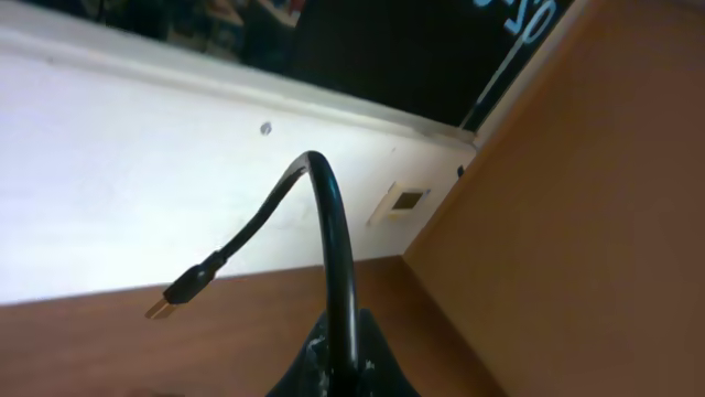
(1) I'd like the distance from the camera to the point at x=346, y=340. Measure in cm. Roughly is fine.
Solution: From where the picture was taken, the point at x=346, y=340 is about 7 centimeters away.
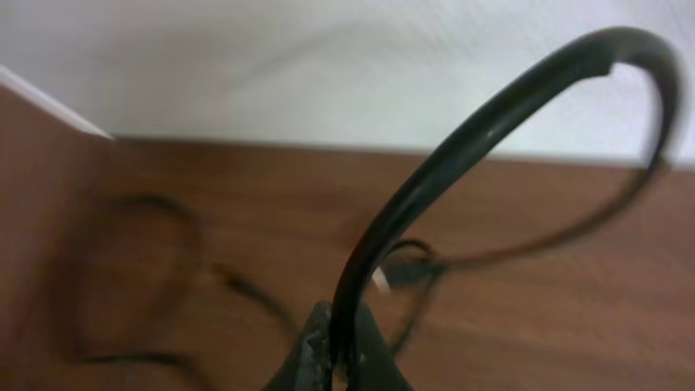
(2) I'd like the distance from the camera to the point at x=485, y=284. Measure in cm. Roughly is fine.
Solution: From where the picture was taken, the point at x=485, y=284 is about 28 centimeters away.
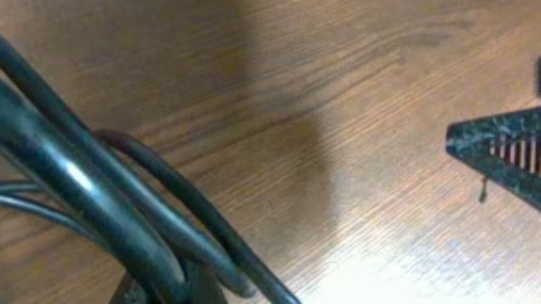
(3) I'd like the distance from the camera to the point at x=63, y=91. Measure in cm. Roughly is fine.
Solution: From where the picture was taken, the point at x=63, y=91 is about 27 centimeters away.
